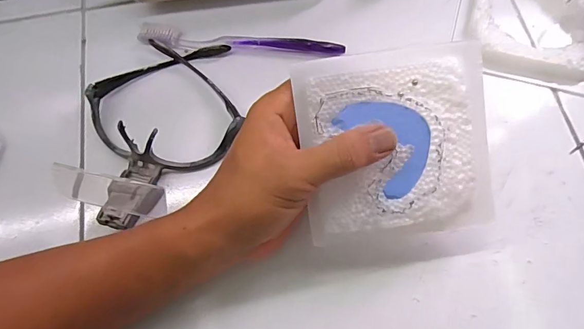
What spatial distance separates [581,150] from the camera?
0.32m

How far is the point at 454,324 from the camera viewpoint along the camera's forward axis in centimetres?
28.5

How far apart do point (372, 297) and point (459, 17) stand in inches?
10.25

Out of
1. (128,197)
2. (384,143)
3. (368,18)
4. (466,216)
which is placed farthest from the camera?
(368,18)

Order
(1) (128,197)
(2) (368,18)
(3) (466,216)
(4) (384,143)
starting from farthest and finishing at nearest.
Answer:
1. (2) (368,18)
2. (1) (128,197)
3. (3) (466,216)
4. (4) (384,143)

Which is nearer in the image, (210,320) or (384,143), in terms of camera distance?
(384,143)

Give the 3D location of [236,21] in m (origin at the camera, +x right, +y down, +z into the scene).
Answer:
(-0.052, -0.134, 0.384)

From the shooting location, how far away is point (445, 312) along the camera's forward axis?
11.37 inches

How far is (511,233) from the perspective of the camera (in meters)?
0.30

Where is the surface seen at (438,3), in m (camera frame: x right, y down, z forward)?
(0.138, -0.152, 0.376)

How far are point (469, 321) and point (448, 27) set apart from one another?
0.820 feet

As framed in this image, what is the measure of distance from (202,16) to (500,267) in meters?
0.34

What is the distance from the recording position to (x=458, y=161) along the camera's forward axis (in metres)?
0.26

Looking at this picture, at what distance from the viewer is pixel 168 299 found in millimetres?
282

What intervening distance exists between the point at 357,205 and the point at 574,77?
229 millimetres

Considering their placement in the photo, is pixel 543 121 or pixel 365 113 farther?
pixel 543 121

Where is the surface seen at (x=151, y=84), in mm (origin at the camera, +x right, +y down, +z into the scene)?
(-123, -71, 363)

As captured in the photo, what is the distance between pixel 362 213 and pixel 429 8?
22.4 cm

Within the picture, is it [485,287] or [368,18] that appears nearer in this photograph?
[485,287]

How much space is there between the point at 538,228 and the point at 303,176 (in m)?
0.19

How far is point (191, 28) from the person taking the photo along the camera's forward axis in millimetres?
384

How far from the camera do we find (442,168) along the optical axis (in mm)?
259

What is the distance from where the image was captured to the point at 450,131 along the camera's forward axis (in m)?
0.26
